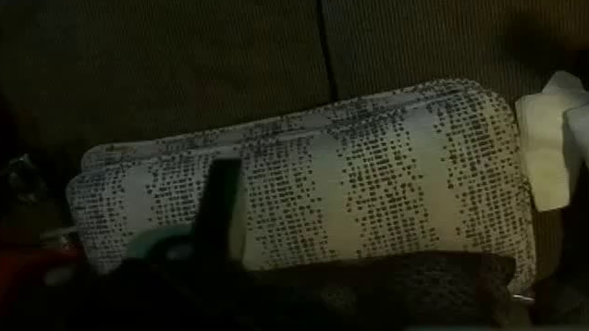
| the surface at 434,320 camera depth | 70.6 cm. |
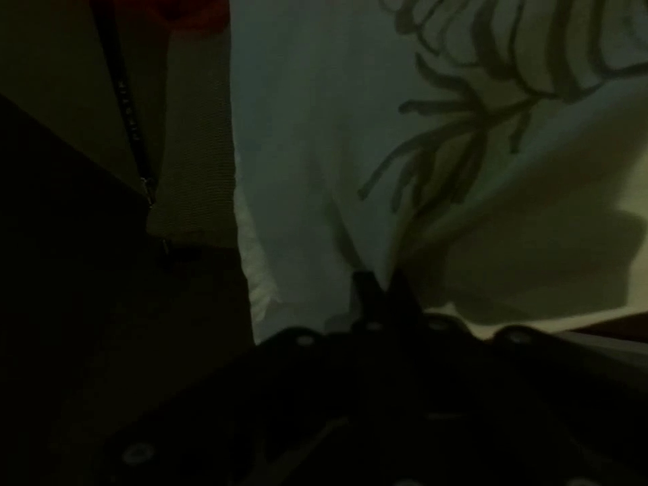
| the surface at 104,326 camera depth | 124.2 cm. |
